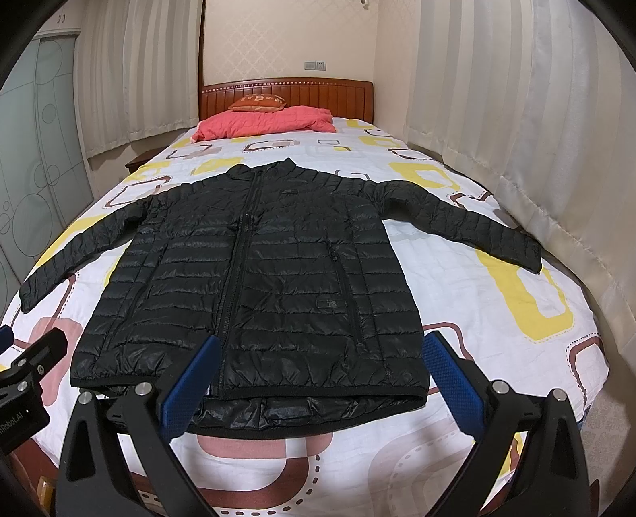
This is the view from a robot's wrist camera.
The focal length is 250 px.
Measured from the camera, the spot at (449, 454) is 0.16 m away.
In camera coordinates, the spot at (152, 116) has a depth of 1.43 m.
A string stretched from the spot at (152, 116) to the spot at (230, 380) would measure 2.18 m.
